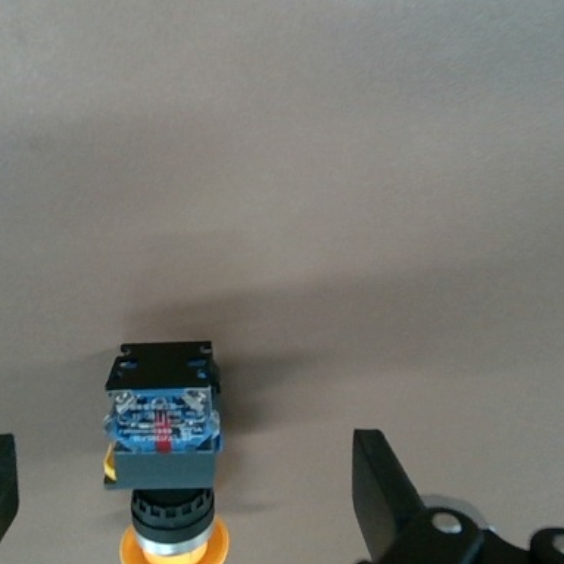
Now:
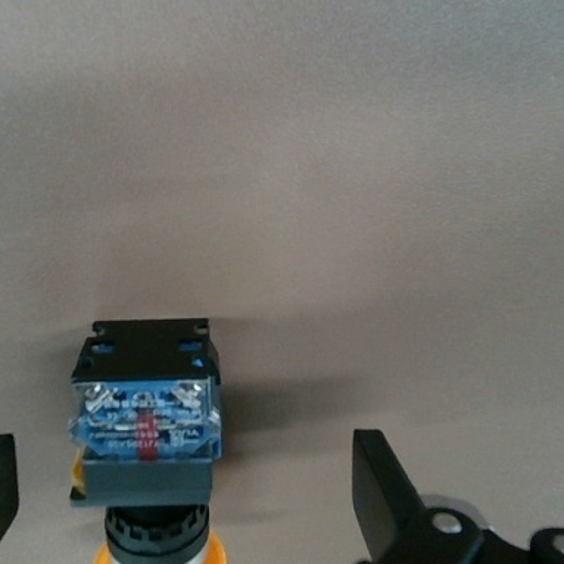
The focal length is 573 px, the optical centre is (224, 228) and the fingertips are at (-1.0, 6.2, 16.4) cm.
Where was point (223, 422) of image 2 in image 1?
[221, 420]
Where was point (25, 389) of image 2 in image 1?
[68, 394]
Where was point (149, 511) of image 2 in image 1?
[165, 493]
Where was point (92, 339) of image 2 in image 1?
[120, 358]
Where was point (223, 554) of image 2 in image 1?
[225, 533]
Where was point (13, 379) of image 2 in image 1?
[56, 385]
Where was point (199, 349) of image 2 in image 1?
[203, 365]
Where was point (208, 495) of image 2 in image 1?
[212, 481]
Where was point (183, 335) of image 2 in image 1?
[191, 354]
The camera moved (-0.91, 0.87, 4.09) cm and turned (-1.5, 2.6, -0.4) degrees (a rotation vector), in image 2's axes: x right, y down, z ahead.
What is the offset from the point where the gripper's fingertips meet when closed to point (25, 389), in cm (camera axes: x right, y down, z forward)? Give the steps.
Match in image 1: (68, 394)
Lens distortion: small
With the camera's turn undone = (68, 394) rotated by (1.5, -2.6, 0.4) degrees = (40, 379)
Parallax in x = 40 - 25 = 15 px
Pixels from centre = 40 - 224 = -184 px
Depth = (focal length * move right - pixels from centre * move ahead) / parallax = (573 * (-0.91) - (-184) * 4.09) / 15 = (-521.43 - (-752.56)) / 15 = 231.13 / 15 = 15.4 cm
Right of the camera = (x - centre x) * depth / focal length = (25 - 224) * 15.4 / 573 = -5.3 cm
Down from the camera = (y - centre y) * depth / focal length = (389 - 228) * 15.4 / 573 = 4.3 cm
From the fingertips = (right, down, depth) - fingertips = (-5.3, 4.3, 15.4) - (-1.0, 6.2, 16.4) = (-4.3, -1.9, -1.0) cm
Is that point where the fingertips would close? no
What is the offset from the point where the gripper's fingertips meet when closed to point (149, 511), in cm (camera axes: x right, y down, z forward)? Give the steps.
Match in image 1: (165, 493)
Lens distortion: small
With the camera's turn undone = (165, 493) rotated by (1.5, -2.6, 0.4) degrees = (138, 476)
Parallax in y = 476 - 511 = -35 px
Pixels from centre = 476 - 228 = 248 px
Depth = (focal length * move down - pixels from centre * move ahead) / parallax = (573 * 0.87 - 248 * 4.09) / (-35) = (498.51 - 1014.32) / (-35) = -515.81 / (-35) = 14.7 cm
Right of the camera = (x - centre x) * depth / focal length = (149 - 224) * 14.7 / 573 = -1.9 cm
Down from the camera = (y - centre y) * depth / focal length = (511 - 228) * 14.7 / 573 = 7.3 cm
From the fingertips = (right, down, depth) - fingertips = (-1.9, 7.3, 14.7) - (-1.0, 6.2, 16.4) = (-0.9, 1.1, -1.7) cm
Is that point where the fingertips would close? yes
